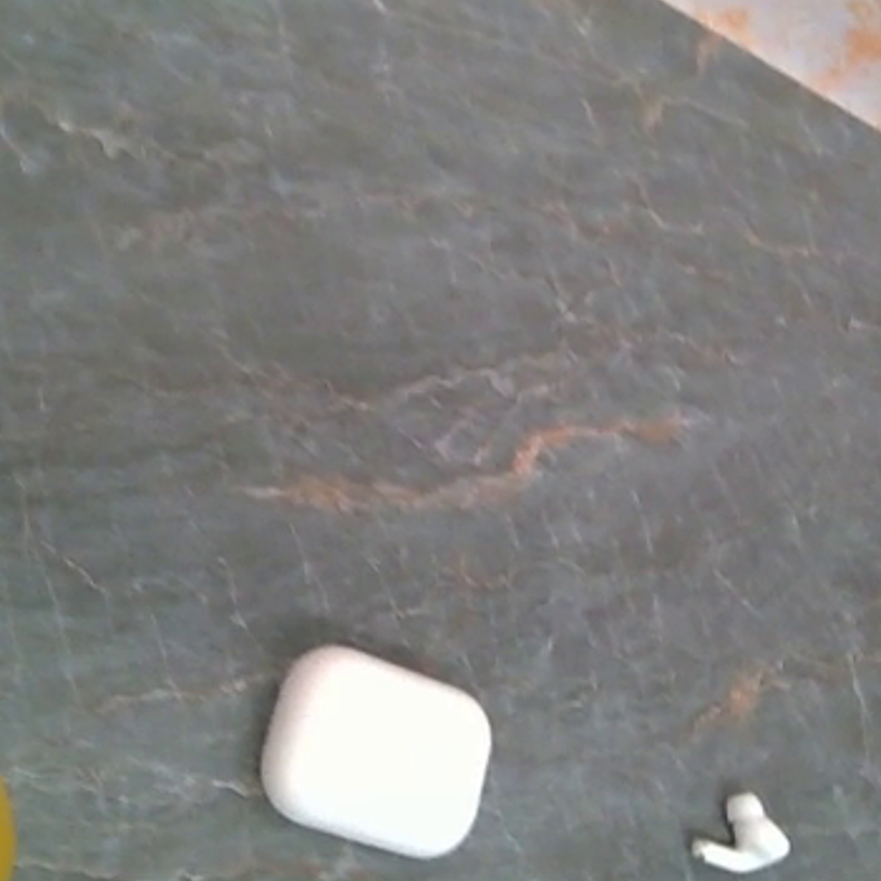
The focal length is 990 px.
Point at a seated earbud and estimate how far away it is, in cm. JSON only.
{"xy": [761, 847], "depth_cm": 31.1}
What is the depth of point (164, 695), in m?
0.246
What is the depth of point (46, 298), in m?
0.269
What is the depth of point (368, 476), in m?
0.301
